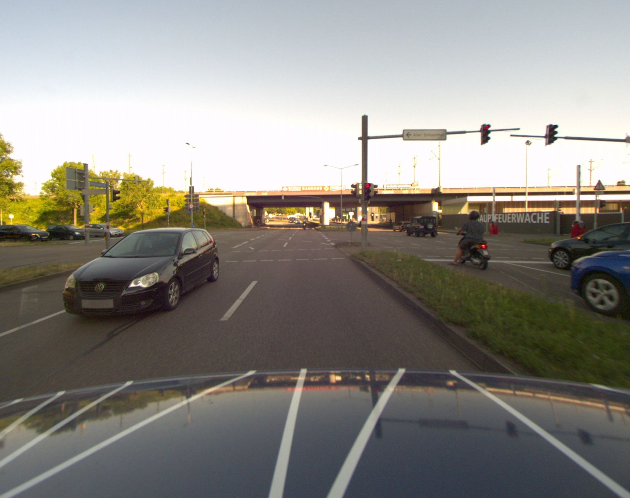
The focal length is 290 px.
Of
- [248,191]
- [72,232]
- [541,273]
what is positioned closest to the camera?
[541,273]

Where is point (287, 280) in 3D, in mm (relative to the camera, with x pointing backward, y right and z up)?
(-8295, -791, -868)

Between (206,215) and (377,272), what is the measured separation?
39.2 metres

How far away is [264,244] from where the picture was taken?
20252 mm

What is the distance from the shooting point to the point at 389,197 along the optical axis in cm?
5501

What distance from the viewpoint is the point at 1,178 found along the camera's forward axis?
22.7 metres

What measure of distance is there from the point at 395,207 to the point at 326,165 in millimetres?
34688

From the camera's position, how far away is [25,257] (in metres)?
13.3

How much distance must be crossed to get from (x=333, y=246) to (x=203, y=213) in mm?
39446

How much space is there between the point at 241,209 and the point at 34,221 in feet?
120

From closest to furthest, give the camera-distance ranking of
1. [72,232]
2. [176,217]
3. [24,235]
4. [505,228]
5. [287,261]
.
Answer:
[287,261]
[24,235]
[72,232]
[505,228]
[176,217]

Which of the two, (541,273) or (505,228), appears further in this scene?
(505,228)

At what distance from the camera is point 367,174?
13.0m

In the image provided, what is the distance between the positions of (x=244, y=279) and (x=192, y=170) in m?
28.0

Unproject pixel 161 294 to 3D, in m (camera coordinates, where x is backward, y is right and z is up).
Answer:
(-4.76, -2.53, -0.74)

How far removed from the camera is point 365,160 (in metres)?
12.9

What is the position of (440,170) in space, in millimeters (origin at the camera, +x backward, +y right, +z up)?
(-51232, 22095, 13892)

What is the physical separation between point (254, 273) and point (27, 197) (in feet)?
254

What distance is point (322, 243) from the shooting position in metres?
19.3

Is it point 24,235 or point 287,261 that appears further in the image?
point 24,235

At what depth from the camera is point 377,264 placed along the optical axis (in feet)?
29.4

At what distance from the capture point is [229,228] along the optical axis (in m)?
48.4

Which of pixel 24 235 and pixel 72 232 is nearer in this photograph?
pixel 24 235
